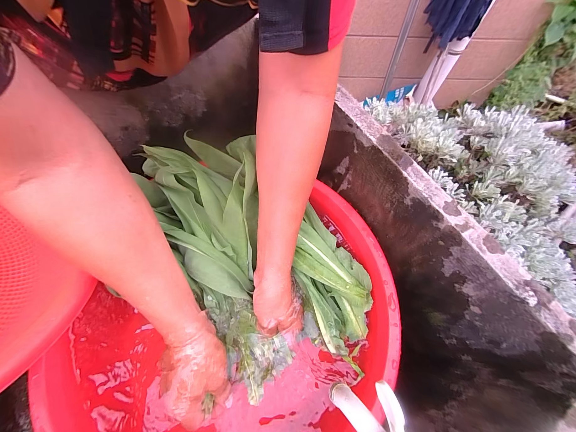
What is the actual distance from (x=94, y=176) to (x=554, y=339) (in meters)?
0.421

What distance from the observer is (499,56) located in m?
0.964

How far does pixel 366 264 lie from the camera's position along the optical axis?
0.328 metres

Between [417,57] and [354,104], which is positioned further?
[417,57]

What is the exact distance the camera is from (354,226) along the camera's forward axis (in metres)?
0.343

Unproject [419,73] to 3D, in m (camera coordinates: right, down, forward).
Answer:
(0.540, -0.581, 1.013)

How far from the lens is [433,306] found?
0.317 metres

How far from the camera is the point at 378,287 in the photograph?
0.310 meters

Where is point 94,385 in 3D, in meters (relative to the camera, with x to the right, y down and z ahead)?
(-0.215, 0.188, 0.274)

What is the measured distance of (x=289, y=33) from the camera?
0.171 meters

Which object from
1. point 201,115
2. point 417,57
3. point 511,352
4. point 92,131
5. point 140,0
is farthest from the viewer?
point 417,57

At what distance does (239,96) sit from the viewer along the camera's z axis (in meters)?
0.477

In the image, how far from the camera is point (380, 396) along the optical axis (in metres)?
0.143

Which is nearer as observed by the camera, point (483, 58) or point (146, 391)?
point (146, 391)

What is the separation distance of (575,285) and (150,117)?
884mm

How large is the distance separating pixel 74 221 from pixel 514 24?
1.347m

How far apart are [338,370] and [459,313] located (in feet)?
0.508

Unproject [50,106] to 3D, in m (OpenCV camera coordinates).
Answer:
(-0.169, -0.078, 0.176)

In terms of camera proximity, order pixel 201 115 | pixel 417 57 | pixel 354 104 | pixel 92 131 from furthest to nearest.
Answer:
pixel 417 57
pixel 201 115
pixel 354 104
pixel 92 131

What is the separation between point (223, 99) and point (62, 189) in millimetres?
340

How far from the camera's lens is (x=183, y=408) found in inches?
10.47

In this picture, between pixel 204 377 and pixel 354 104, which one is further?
pixel 354 104

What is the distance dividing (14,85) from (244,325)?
1.001 ft
